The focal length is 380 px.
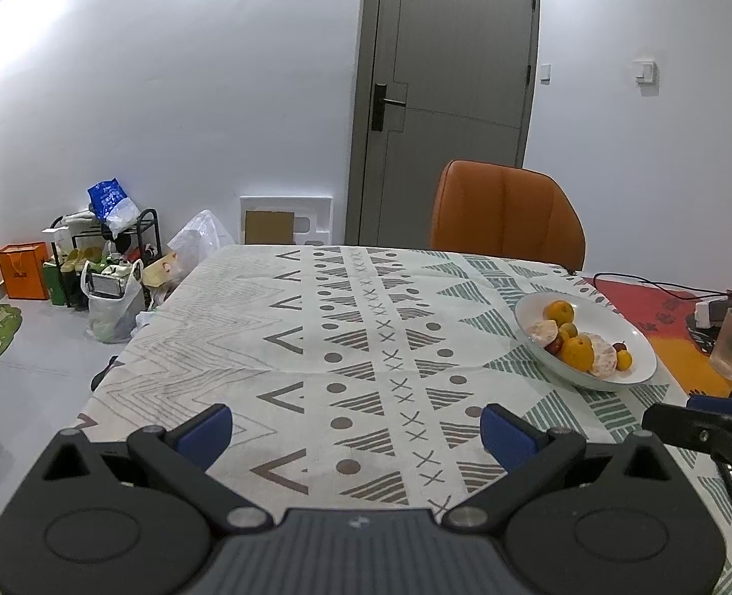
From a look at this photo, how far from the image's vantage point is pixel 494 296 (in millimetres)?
538

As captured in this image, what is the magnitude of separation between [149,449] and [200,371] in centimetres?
28.7

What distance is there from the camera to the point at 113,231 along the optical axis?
4.890 feet

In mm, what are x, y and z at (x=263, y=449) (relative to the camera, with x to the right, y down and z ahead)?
(-79, 116, 268)

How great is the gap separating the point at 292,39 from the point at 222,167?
0.706m

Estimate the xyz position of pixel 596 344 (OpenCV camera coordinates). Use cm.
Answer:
(29.4, 5.6, 41.3)

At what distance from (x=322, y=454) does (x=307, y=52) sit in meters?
1.728

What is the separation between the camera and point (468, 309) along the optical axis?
0.493 meters

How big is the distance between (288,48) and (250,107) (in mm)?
335

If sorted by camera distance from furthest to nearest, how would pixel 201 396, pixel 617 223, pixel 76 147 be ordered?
pixel 76 147, pixel 617 223, pixel 201 396

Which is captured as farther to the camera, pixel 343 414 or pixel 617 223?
pixel 617 223

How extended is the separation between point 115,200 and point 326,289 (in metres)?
1.634

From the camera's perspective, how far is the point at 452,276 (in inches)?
22.96

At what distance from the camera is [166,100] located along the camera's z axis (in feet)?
4.794

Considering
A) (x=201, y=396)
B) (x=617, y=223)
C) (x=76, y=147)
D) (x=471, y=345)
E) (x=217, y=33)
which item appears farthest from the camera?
(x=76, y=147)

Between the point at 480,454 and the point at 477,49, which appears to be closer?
the point at 480,454

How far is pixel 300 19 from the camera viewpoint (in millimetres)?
1366

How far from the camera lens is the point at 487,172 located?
0.915m

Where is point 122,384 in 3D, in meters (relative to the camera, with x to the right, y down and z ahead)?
(-0.235, 0.081, 0.303)

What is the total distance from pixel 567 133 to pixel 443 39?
0.719 m

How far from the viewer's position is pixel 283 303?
46.9cm

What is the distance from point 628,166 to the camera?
101.3 centimetres

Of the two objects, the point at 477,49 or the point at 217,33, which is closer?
the point at 217,33
